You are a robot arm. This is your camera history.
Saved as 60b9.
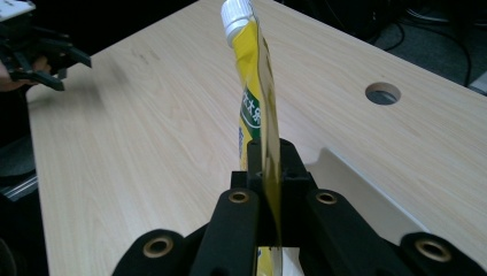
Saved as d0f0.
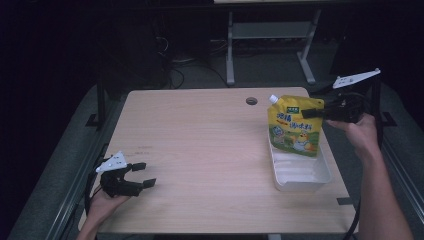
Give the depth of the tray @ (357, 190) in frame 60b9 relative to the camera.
approximately 11.8 inches
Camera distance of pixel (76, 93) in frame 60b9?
approximately 21.2 inches
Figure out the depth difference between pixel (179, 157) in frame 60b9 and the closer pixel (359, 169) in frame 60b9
approximately 2.6 inches
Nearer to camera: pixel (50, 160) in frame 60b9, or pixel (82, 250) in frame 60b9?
pixel (82, 250) in frame 60b9
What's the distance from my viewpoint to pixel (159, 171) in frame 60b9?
approximately 14.7 inches
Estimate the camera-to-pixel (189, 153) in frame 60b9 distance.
approximately 15.1 inches
